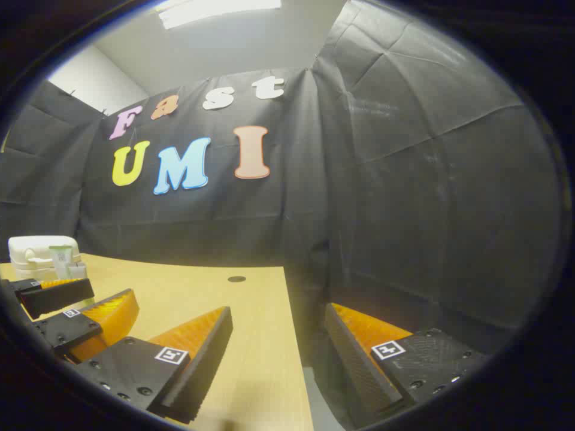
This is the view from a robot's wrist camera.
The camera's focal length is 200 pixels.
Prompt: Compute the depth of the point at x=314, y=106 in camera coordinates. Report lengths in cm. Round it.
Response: The point at x=314, y=106 sits about 89 centimeters away.

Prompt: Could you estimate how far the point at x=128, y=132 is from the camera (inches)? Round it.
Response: Close to 26 inches.

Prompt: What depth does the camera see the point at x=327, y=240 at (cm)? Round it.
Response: That's 88 centimeters.

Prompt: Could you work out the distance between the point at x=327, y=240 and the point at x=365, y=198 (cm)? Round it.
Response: About 28 centimeters apart.

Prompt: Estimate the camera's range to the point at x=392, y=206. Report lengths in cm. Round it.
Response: I'd estimate 64 centimeters.

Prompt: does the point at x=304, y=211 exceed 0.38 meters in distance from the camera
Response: Yes.

